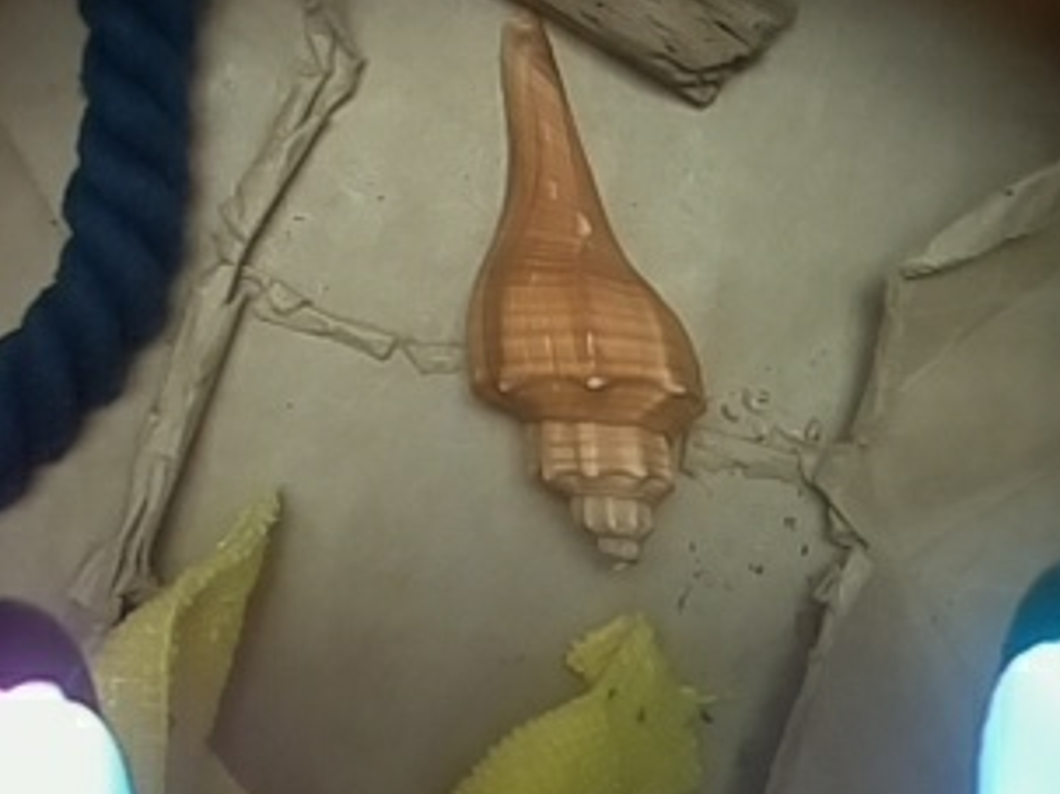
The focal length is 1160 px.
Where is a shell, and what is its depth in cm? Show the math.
Position in the image: (578, 330)
Edges: (467, 338), (629, 263)
Apparent size = sqrt((629 - 467)^2 + (338 - 263)^2) = 179 px
Actual size ≈ 2.6 cm
Distance = focal length * actual size / apparent size = 1160 * 2.6 / 179 = 16.8 cm
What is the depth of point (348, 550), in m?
0.18
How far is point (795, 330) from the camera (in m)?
0.18
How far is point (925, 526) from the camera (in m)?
0.18
